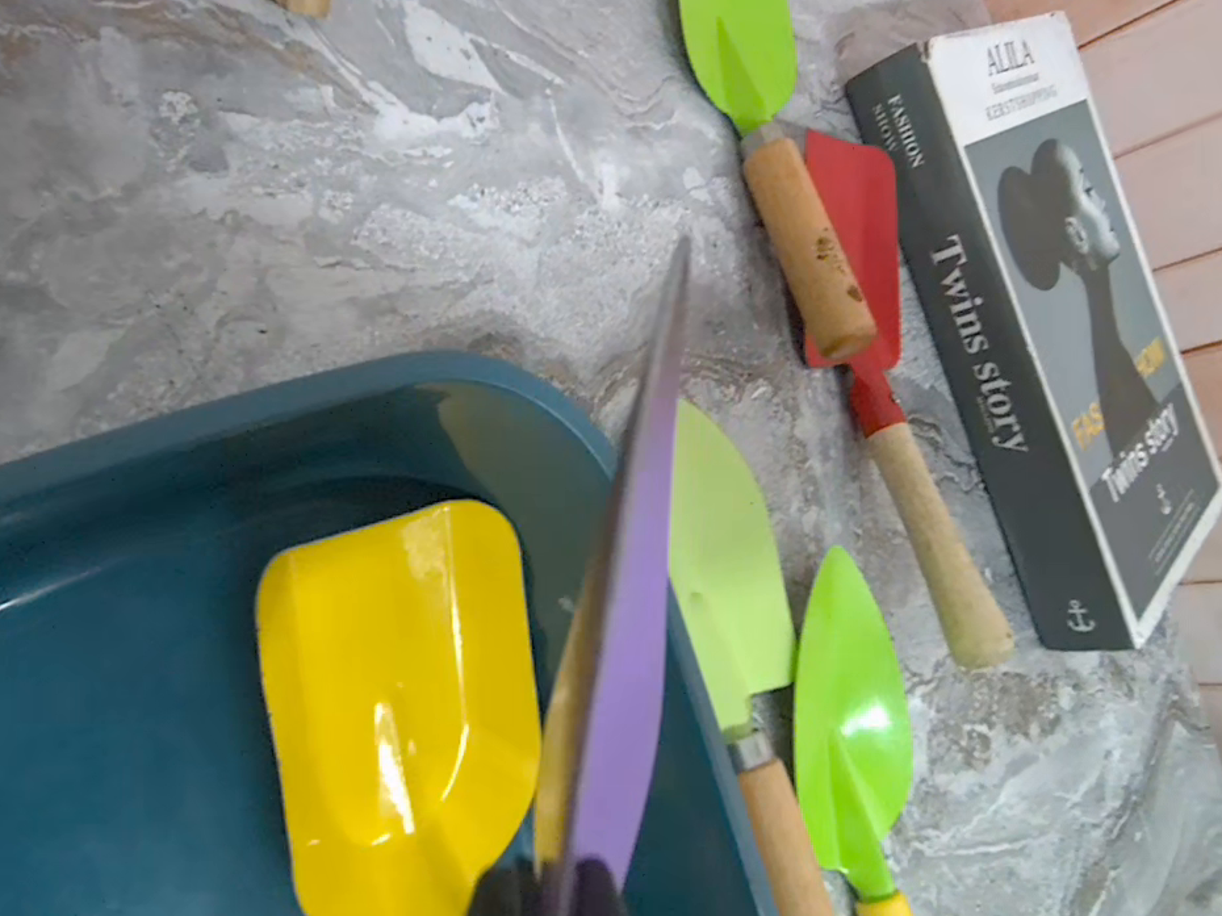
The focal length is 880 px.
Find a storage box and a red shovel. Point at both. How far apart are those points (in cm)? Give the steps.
Storage box: at (1024, 254), depth ≈ 40.6 cm
Red shovel: at (848, 171), depth ≈ 37.1 cm
Difference in the image plane ≈ 9.7 cm
Depth difference = 40.6 − 37.1 = 3.5 cm
Distance = √(difference in the image plane² + depth difference²) = √(9.7² + 3.5²) = 10.3 cm
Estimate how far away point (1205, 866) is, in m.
0.493
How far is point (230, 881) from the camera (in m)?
0.187
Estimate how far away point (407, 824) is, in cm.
20.0
